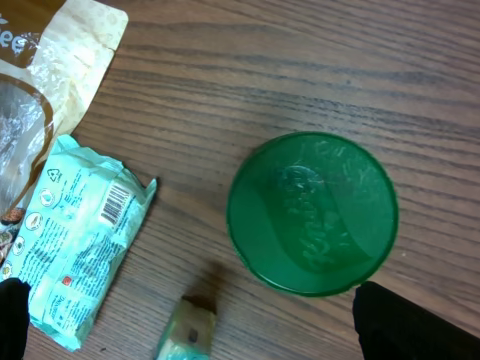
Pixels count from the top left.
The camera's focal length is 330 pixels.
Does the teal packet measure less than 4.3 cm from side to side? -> Nope.
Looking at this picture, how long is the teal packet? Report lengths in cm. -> Maybe 12.4 cm.
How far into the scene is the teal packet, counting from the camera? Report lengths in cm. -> That's 21.4 cm.
